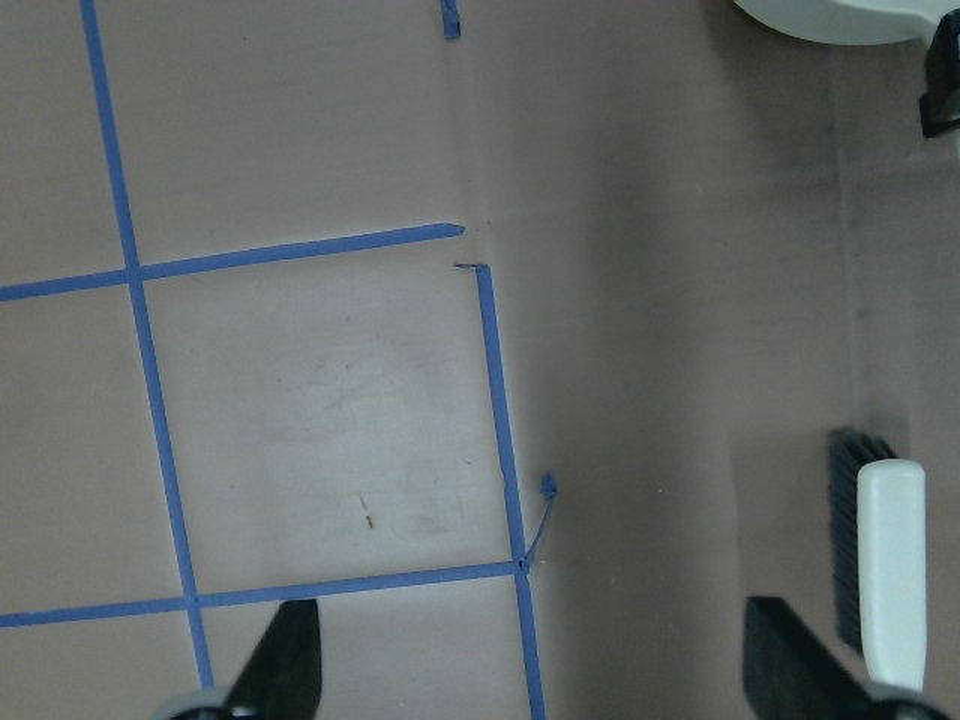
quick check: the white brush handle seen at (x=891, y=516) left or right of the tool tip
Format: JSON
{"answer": "right"}
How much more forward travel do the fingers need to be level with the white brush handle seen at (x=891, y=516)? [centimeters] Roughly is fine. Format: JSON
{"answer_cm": 25}
